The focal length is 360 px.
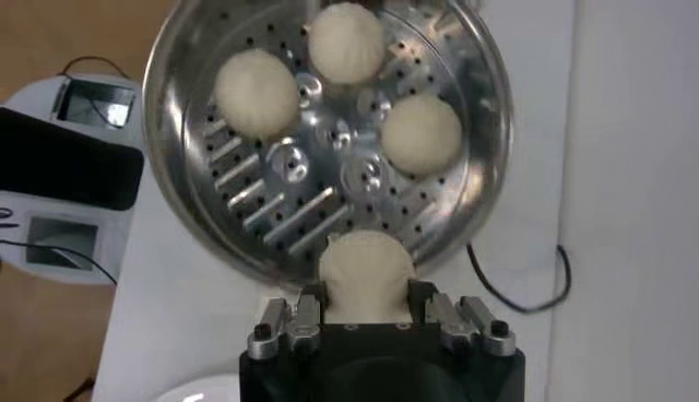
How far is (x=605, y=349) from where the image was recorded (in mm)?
506

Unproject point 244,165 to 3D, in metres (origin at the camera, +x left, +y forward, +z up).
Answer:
(0.104, 0.345, 0.041)

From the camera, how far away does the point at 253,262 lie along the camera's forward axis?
1.007 ft

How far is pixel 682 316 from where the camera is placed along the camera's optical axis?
52.0 centimetres

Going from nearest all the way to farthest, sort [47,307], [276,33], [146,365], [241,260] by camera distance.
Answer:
[241,260] < [276,33] < [146,365] < [47,307]

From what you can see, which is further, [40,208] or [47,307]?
[47,307]

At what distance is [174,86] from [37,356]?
126.1 centimetres

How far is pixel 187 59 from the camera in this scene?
31.8 centimetres

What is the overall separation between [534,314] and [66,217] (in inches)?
43.15

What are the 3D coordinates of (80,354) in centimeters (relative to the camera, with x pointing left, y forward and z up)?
(84.1, 110.1, -45.3)

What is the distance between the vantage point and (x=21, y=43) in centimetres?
117.9

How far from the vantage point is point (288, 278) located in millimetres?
300

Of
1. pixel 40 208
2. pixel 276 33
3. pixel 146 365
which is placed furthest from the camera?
pixel 40 208

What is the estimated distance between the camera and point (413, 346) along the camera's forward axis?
0.148 m

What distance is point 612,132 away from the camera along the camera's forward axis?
0.544 metres

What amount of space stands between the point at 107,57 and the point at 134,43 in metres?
0.101

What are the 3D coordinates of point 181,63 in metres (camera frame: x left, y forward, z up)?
(0.149, 0.312, 0.125)

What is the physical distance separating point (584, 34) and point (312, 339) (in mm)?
647

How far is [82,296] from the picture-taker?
1119 millimetres

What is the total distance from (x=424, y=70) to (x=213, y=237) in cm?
26.4

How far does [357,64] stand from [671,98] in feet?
1.793

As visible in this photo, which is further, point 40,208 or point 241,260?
point 40,208

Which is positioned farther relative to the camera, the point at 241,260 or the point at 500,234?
the point at 500,234
